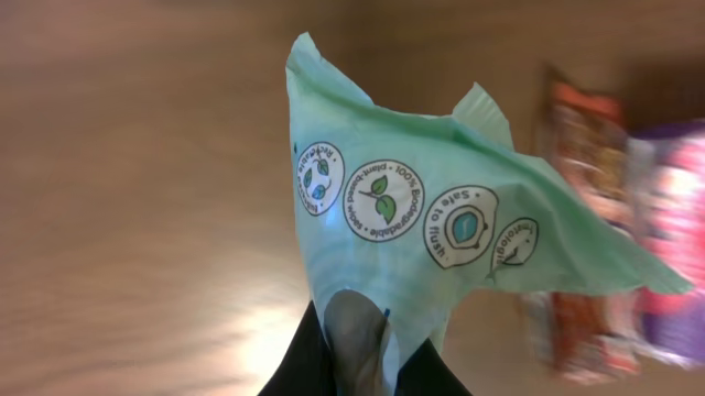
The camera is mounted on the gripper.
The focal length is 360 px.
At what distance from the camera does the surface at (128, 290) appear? It's 22 centimetres away.
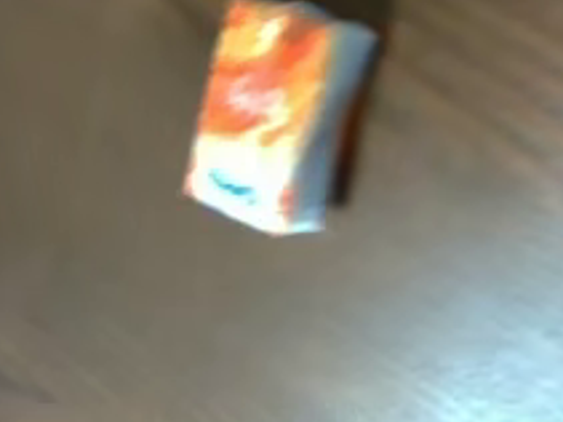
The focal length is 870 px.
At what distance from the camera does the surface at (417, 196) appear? It's 30 centimetres away.
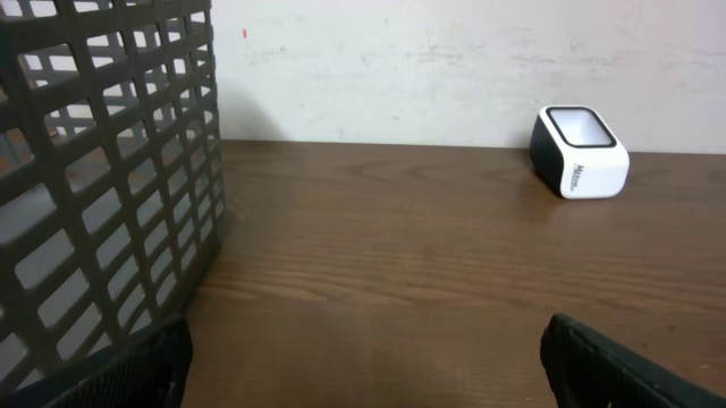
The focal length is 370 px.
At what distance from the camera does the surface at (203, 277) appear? It's 35 centimetres away.
